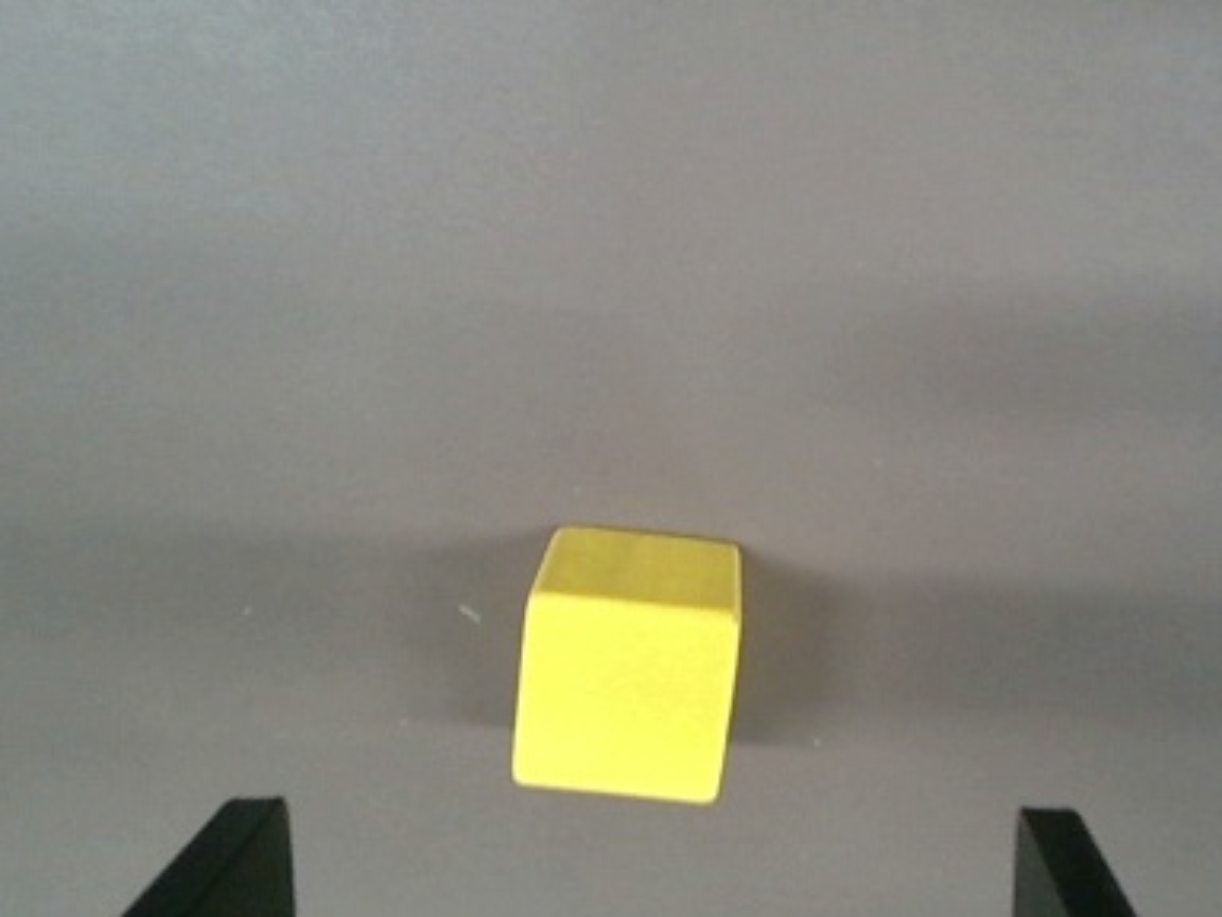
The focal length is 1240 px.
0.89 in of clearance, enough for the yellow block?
no
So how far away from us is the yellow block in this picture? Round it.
around 11 in
